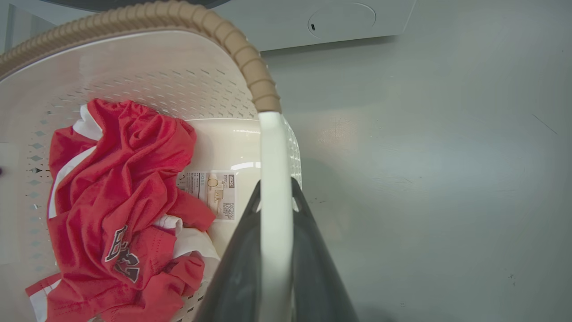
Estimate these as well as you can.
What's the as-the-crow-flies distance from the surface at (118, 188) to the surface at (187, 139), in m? ~0.071 m
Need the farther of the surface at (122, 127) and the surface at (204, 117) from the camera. Farther: the surface at (204, 117)
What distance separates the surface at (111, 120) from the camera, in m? Looks like 0.194 m.
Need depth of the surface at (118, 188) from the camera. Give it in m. It's 0.180 m away.
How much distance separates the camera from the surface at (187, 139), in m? It's about 0.215 m away.
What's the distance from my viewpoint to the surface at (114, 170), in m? Around 0.180 m.
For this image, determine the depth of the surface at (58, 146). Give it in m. 0.202 m, roughly.
